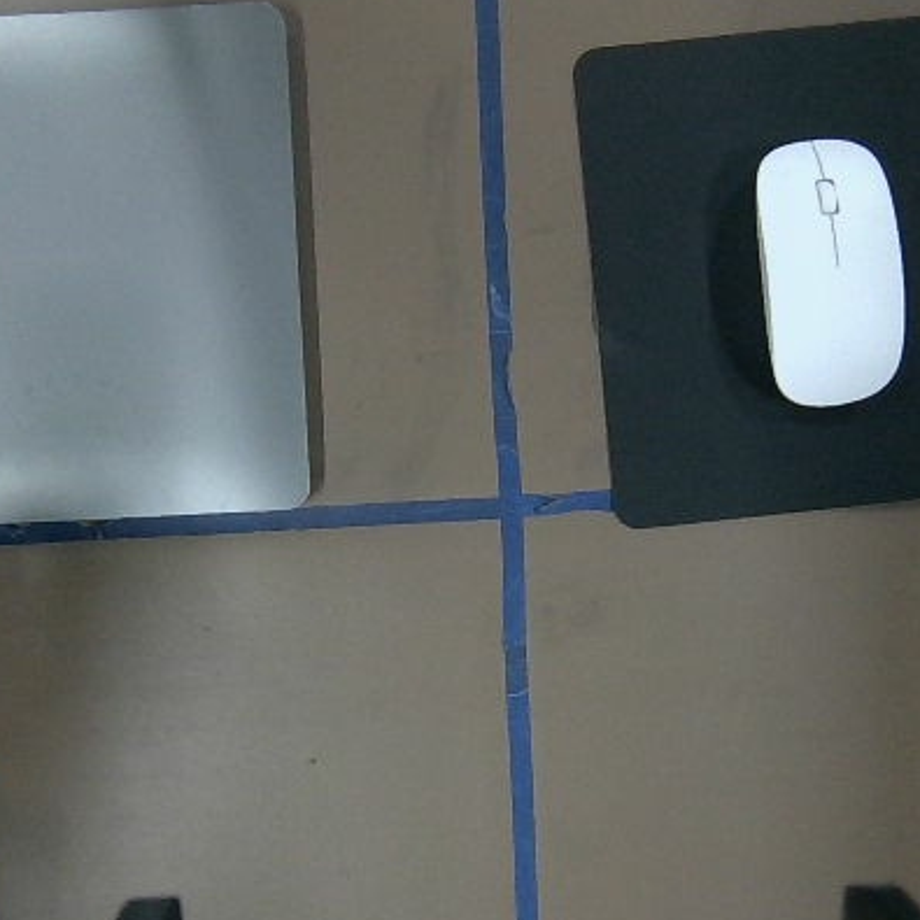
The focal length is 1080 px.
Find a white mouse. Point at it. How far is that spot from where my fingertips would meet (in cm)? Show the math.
Where the fingertips would meet: pixel (506, 919), depth ≈ 16.0 cm
White mouse: pixel (828, 222), depth ≈ 44.2 cm
Ahead = object depth - fingertip depth = 44.2 - 16.0 = 28.2 cm
Right of the fingertips ≈ 15.3 cm
Down from the fingertips ≈ -18.4 cm
Total distance = √(ahead² + right² + down²) = √(28.2² + 15.3² + (-18.4)²) = 37.0 cm
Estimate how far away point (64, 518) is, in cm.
46.3
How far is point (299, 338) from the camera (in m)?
0.459
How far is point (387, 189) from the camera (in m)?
0.458
